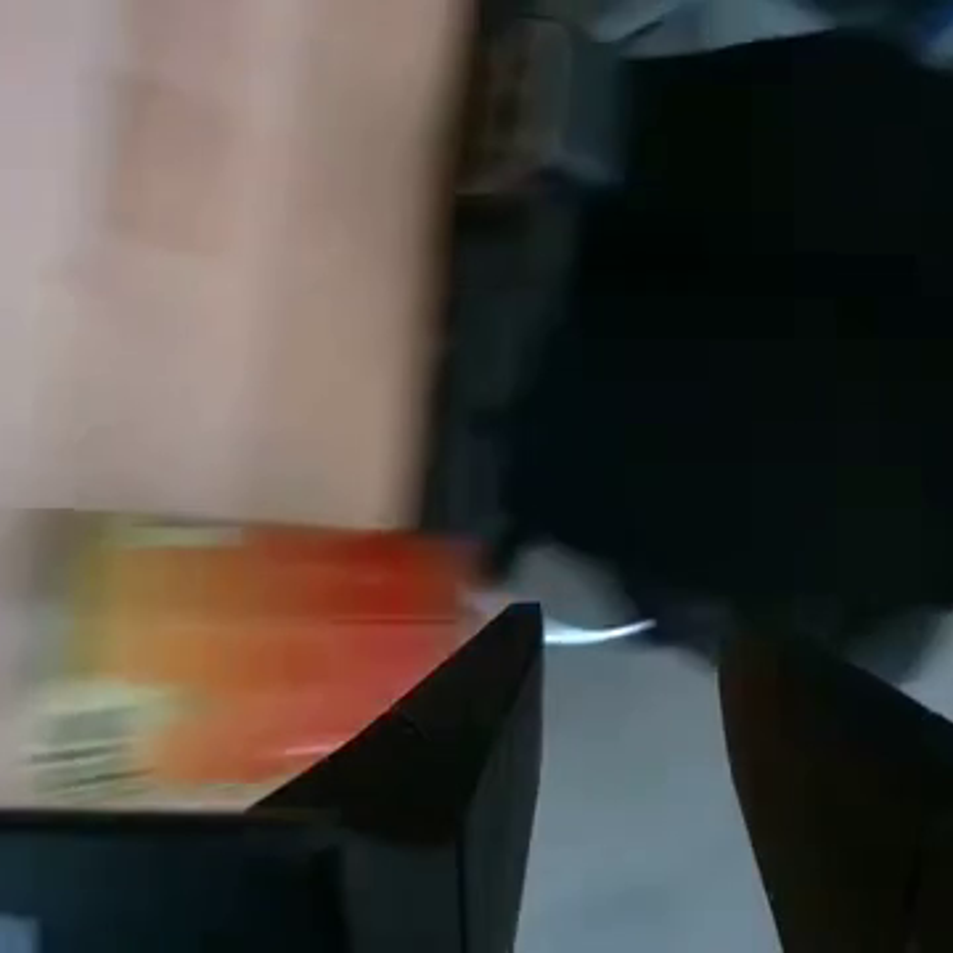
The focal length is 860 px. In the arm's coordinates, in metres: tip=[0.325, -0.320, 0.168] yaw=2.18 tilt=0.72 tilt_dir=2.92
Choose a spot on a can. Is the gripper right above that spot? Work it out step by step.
Can: at (263, 649)
Where the gripper would land: (347, 612)
Error right in the image ~ -0.019 m
Error up in the image ~ -0.008 m
Image right, in the arm's axes = (cos(yaw), sin(yaw)) = (cos(2.18), sin(2.18)) = (-0.572, 0.820)
Image up, in the arm's axes = (-sin(yaw), cos(yaw)) = (-0.820, -0.572)
Move = error right * image right + error up * image up = -0.019 * (-0.572, 0.820) + (-0.008) * (-0.820, -0.572) = (0.017, -0.011) m
Goal = tip + move = (0.325, -0.320) + (0.017, -0.011) = (0.342, -0.331) m
Length of the move = sqrt(0.017**2 + (-0.011)**2) = 0.02025 m
Lined up (within 0.02 m)? 0.02025 >= 0.02, so no
